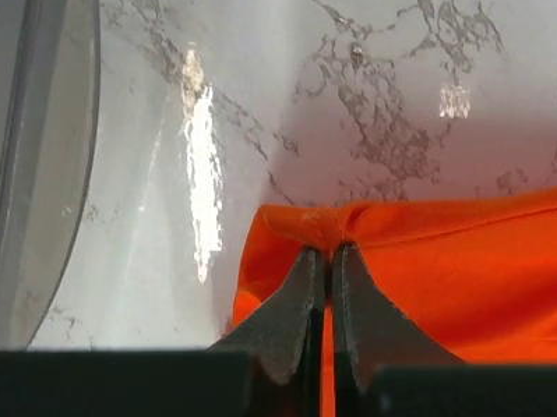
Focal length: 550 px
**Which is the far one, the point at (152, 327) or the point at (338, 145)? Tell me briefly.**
The point at (152, 327) lies farther out.

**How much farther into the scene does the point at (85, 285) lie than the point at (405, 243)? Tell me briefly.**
My estimate is 43 millimeters.

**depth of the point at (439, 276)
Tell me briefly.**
199 millimeters.

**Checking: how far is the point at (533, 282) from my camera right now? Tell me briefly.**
The camera is 197 millimeters from the point at (533, 282).

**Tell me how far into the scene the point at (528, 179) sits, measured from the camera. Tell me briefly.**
That's 206 millimeters.

